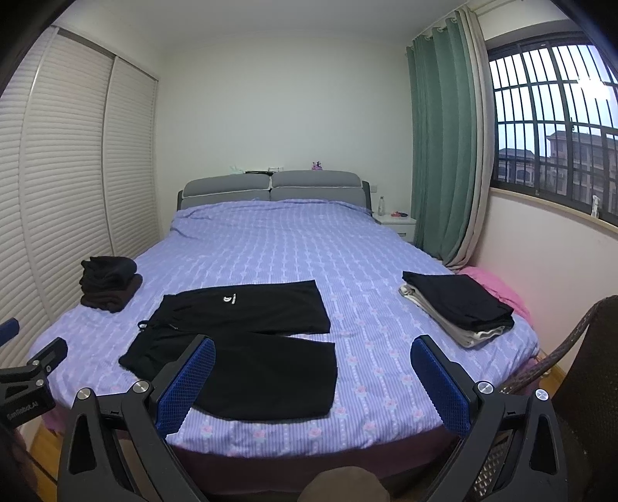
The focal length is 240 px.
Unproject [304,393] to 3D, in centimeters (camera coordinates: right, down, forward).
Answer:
(-1.5, 25.3, 42.5)

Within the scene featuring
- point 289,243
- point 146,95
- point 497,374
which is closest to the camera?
point 497,374

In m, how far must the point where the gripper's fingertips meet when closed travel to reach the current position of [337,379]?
0.402

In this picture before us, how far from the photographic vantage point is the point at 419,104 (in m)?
1.898

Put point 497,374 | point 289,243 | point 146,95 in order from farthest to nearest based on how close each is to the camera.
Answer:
point 146,95, point 289,243, point 497,374

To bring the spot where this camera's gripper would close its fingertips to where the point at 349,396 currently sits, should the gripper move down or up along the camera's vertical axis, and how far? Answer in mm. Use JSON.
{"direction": "down", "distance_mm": 230}

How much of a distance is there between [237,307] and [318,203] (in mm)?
1532

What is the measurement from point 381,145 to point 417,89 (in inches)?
32.27

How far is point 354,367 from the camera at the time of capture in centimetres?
49.8

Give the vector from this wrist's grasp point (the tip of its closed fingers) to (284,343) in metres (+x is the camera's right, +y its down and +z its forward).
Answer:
(-0.066, 0.144, 0.404)

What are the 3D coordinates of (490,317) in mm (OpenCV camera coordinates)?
(493, 144, 511)

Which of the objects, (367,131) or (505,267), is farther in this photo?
(367,131)

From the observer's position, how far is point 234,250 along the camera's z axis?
114.7cm

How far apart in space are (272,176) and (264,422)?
7.208ft

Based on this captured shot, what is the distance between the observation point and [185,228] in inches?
61.86

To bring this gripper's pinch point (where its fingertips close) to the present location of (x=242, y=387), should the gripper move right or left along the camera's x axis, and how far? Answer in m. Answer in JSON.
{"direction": "left", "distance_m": 0.144}

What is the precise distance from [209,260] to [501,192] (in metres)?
1.914

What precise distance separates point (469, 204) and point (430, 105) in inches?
44.05

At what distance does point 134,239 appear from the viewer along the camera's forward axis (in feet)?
6.070

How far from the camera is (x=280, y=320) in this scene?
63.8cm

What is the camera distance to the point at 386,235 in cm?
152.4

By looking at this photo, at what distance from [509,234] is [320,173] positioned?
69.76 inches

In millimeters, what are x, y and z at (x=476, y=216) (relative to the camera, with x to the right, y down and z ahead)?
(1216, -362, 1428)

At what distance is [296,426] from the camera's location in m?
0.366

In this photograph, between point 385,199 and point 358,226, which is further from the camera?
point 385,199

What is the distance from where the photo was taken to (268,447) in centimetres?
33.4

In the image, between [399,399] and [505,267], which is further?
[505,267]
